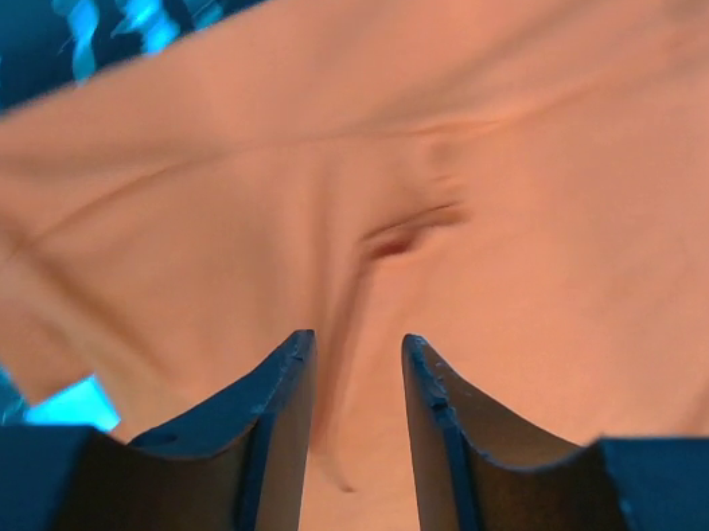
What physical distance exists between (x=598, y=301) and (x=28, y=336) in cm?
28.3

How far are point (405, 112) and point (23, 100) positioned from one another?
0.547 feet

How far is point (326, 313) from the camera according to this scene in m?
0.257

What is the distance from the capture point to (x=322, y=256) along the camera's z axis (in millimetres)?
253

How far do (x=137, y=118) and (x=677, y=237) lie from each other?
11.27 inches

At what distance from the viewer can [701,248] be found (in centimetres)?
29.3

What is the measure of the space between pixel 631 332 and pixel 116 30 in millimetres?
301

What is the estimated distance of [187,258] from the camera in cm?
23.9

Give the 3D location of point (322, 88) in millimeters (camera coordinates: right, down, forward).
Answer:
(-15, -82, 245)

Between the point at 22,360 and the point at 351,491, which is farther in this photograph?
the point at 351,491

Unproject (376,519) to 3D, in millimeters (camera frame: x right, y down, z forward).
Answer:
(12, 137, 277)

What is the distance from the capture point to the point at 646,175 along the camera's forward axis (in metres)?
0.281

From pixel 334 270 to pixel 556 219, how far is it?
12.1 cm

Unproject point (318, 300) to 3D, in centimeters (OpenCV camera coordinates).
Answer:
(-1.8, 1.7, 25.5)

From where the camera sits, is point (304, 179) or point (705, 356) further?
point (705, 356)

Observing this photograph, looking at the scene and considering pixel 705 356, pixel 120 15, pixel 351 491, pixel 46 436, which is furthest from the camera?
pixel 705 356

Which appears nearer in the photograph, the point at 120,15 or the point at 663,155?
the point at 120,15

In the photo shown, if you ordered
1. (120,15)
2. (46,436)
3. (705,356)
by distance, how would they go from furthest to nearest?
(705,356), (120,15), (46,436)

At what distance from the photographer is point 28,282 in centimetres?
22.3

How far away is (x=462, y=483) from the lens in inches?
2.43

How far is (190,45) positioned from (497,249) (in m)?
0.174

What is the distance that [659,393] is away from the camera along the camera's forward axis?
11.84 inches

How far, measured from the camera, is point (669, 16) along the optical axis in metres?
0.271
